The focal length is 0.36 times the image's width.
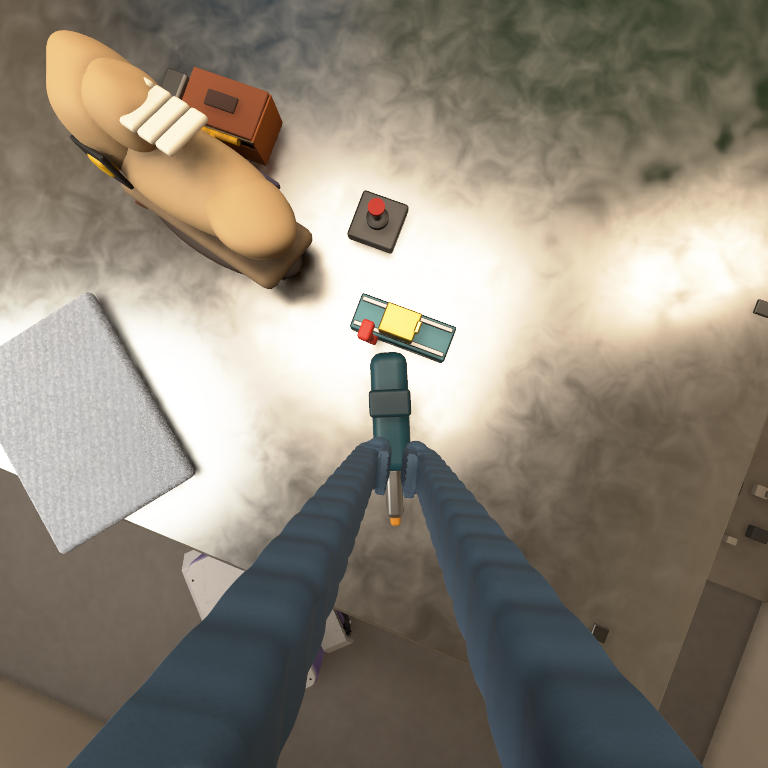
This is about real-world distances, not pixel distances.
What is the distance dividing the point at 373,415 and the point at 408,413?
0.049 metres

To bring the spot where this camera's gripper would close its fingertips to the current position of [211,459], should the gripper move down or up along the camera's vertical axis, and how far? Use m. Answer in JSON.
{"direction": "down", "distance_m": 0.048}

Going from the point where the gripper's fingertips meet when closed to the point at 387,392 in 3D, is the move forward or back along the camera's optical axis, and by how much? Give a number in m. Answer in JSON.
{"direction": "forward", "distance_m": 0.135}

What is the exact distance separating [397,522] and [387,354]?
253 mm

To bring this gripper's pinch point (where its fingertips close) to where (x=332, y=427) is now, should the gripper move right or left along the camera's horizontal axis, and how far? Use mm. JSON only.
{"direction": "left", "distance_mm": 97}

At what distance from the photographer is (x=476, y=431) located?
0.492 m

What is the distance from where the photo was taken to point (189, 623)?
133.0 cm

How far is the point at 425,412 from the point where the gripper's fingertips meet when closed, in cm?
21.3

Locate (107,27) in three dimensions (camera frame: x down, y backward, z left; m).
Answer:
(-0.624, -0.531, 0.484)

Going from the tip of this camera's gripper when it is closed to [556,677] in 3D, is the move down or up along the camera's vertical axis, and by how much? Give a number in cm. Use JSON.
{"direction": "up", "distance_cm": 1.9}

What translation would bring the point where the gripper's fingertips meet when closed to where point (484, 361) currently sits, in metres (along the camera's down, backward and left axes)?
(-0.115, -0.202, -0.152)

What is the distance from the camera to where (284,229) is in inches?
14.87

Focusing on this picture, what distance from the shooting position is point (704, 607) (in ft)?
4.106

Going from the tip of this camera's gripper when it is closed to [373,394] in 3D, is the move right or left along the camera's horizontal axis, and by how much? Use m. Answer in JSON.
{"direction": "left", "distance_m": 0.027}

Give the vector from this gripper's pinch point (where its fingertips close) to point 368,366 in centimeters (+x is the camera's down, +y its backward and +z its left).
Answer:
(-10.7, -20.9, 3.7)

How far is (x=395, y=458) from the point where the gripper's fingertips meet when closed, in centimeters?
15.1

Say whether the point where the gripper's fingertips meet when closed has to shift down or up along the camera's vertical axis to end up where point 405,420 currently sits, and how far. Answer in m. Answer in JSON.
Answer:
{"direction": "up", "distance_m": 0.025}

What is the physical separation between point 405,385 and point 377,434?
83 mm

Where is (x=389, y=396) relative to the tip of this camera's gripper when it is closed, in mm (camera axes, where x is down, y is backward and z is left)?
(-61, -134, 4)

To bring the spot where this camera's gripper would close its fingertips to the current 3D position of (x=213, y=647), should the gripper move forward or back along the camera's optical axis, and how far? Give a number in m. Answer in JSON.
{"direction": "back", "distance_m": 0.233}
